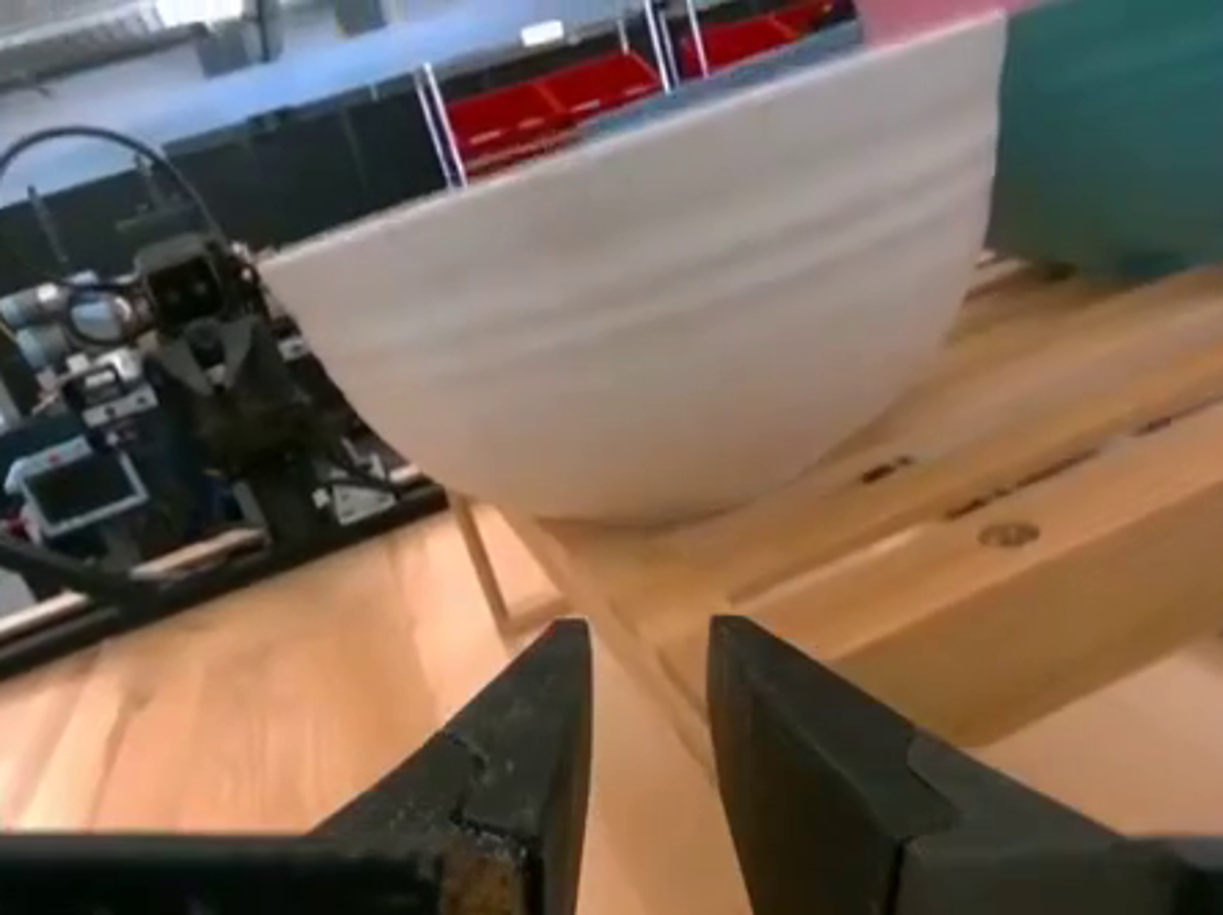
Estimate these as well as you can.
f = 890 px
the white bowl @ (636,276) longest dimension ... 0.11 m.
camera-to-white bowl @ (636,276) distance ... 0.12 m.
